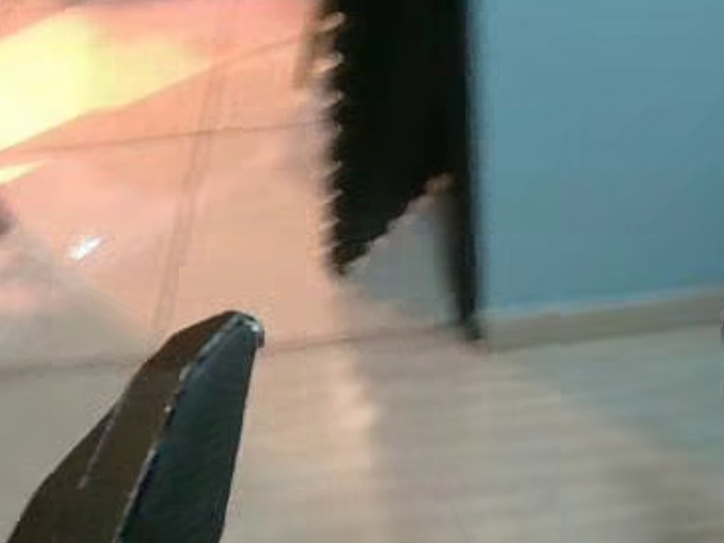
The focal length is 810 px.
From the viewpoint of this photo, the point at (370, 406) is 106.5 centimeters away.
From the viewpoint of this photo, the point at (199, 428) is 9.1 centimeters away.
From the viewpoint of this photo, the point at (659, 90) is 85.3 centimeters away.
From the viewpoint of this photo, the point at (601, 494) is 92.9 centimeters away.
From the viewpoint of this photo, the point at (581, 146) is 90.8 centimeters away.
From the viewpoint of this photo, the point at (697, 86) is 84.9 centimeters away.
